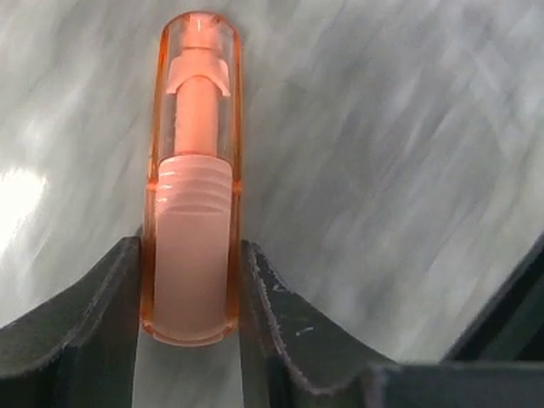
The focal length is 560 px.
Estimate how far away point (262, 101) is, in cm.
15.2
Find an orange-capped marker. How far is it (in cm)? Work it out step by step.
Position in the image: (190, 244)
Opposite edges: (187, 345), (198, 12)
Span in pixels = sqrt((198 - 187)^2 + (345 - 12)^2) = 333 px
Actual span ≈ 8.6 cm
Distance = focal length * actual span / span in pixels = 560 * 8.6 / 333 = 14.5 cm
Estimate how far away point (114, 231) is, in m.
0.153
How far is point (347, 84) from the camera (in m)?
0.153
